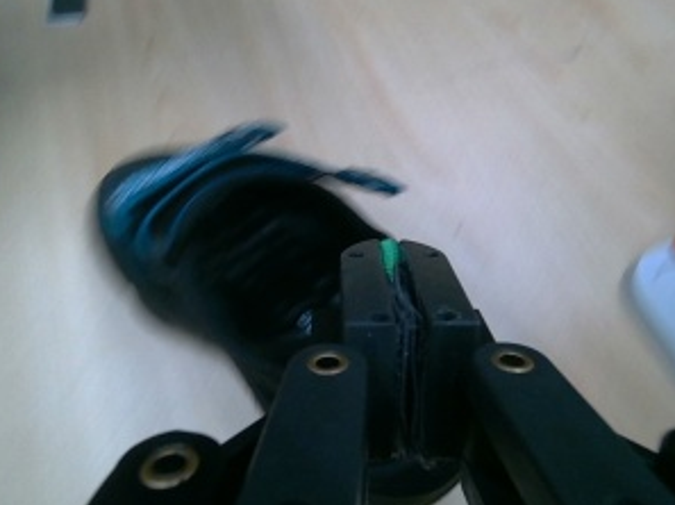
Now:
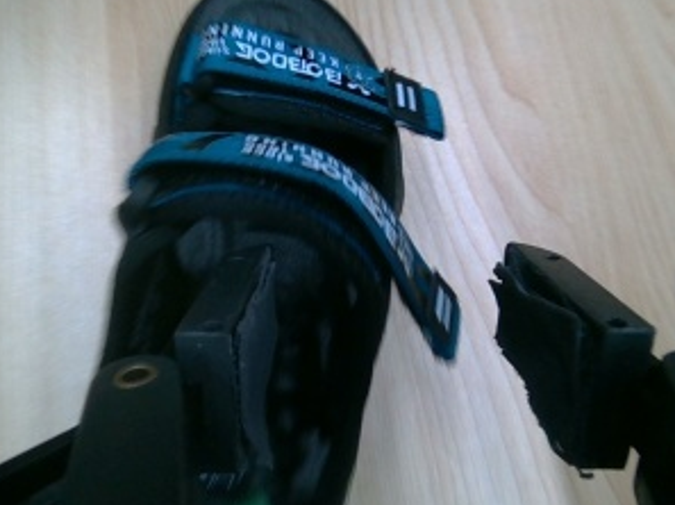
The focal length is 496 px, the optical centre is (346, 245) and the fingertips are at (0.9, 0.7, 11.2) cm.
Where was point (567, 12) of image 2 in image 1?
[464, 99]
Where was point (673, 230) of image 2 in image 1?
[605, 250]
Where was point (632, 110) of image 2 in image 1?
[541, 160]
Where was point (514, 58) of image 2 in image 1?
[427, 146]
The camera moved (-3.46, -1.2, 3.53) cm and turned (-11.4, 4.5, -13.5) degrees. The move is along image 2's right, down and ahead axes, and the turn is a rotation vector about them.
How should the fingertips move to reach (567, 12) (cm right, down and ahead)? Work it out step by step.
Same point in image 1: (464, 99)
Lens distortion: small
Without the rotation = (464, 99) rotated by (11.4, -4.5, 13.5) degrees = (476, 19)
Parallax in x = 476 − 567 = -91 px
Pixels from centre = 476 − 346 = 130 px
Depth = (focal length × move right − pixels from centre × move ahead) / parallax = (496 × (-3.46) − 130 × 3.53) / (-91) = (-1716.16 − 458.9) / (-91) = -2175.06 / (-91) = 23.9 cm
Right of the camera ≈ 10.8 cm
Down from the camera ≈ -11.4 cm
Offset = (right, down, depth) − fingertips = (10.8, -11.4, 23.9) − (0.9, 0.7, 11.2) = (9.9, -12.1, 12.7) cm
Would closing now pinch that exact spot? no
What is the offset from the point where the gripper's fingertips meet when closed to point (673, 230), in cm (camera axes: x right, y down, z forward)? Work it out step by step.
Same point in image 1: (605, 250)
Lens distortion: small
Without the rotation = (605, 250) rotated by (11.4, -4.5, 13.5) degrees = (562, 207)
Parallax in x = 562 − 673 = -111 px
Pixels from centre = 562 − 346 = 216 px
Depth = (focal length × move right − pixels from centre × move ahead) / parallax = (496 × (-3.46) − 216 × 3.53) / (-111) = (-1716.16 − 762.48) / (-111) = -2478.64 / (-111) = 22.3 cm
Right of the camera ≈ 14.9 cm
Down from the camera ≈ -0.6 cm
Offset = (right, down, depth) − fingertips = (14.9, -0.6, 22.3) − (0.9, 0.7, 11.2) = (14.0, -1.3, 11.1) cm
Would closing now pinch that exact spot? no
